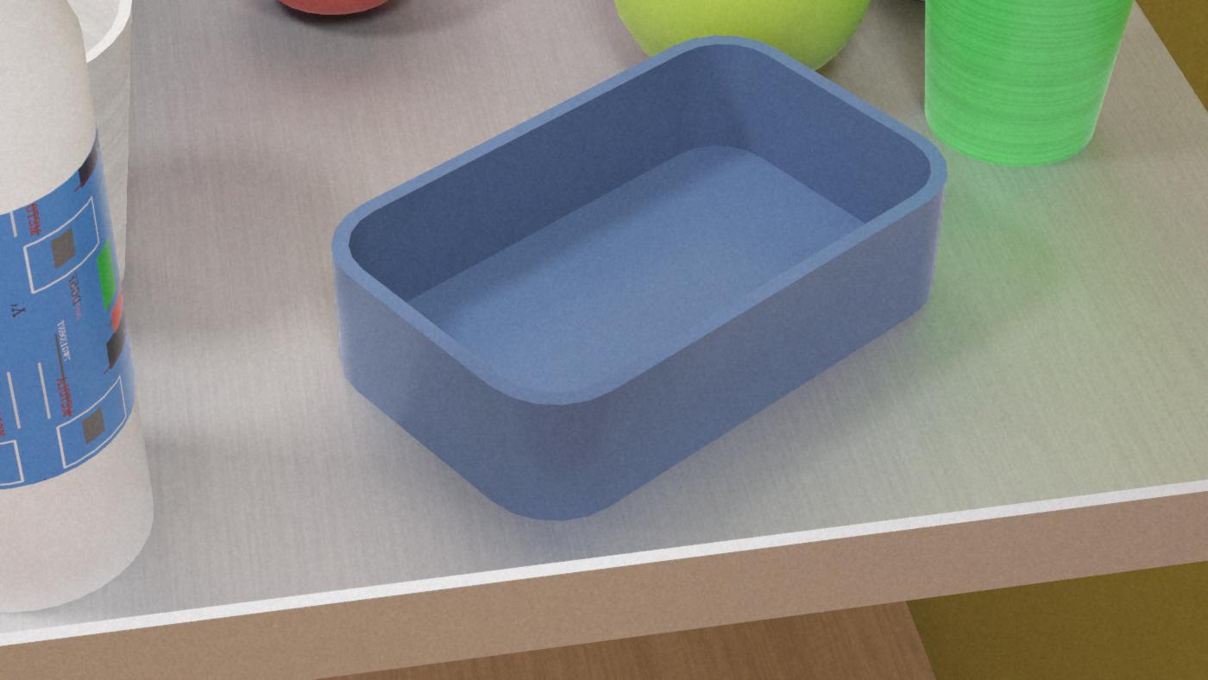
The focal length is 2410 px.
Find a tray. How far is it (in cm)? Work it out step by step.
Position in the image: (633, 267)
Edge pixels: (389, 416), (876, 108)
Span in the image = sqrt((876 - 389)**2 + (416 - 108)**2) = 576 px
Actual span ~ 15.9 cm
Depth = focal length * actual span / span in the image = 2410 * 15.9 / 576 = 66.5 cm
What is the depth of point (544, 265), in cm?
66.1
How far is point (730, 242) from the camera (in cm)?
67.0
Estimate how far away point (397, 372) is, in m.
0.604
